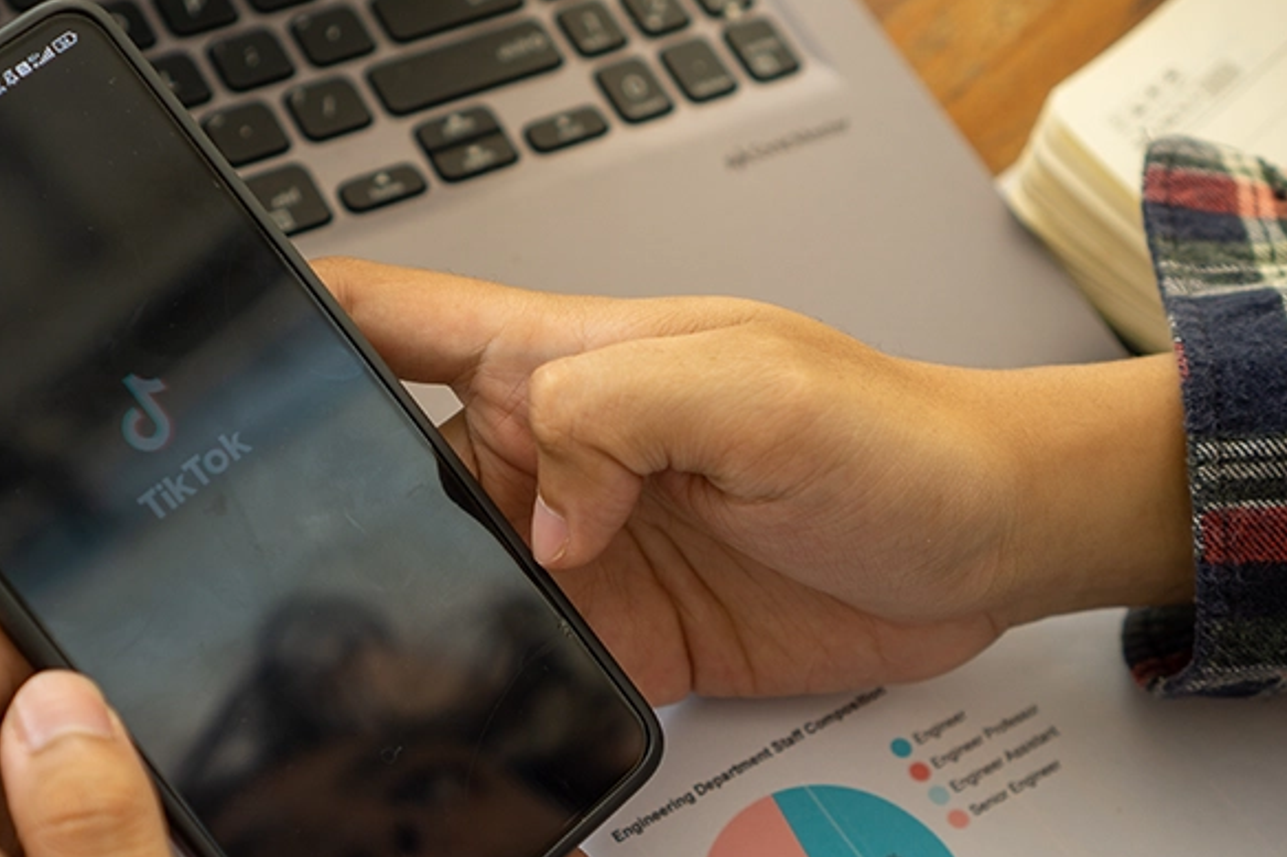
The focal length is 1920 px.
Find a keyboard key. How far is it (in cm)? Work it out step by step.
Position in the image: (463, 67)
Endpoints: (377, 91), (554, 45)
Span in pixels = sqrt((554 - 377)^2 + (91 - 45)^2) = 183 px
Real span ≈ 3.8 cm
Depth = focal length * real span / span in pixels = 1920 * 3.8 / 183 = 39.9 cm
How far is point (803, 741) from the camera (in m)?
0.349
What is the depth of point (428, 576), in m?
0.322
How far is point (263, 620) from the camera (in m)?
0.311
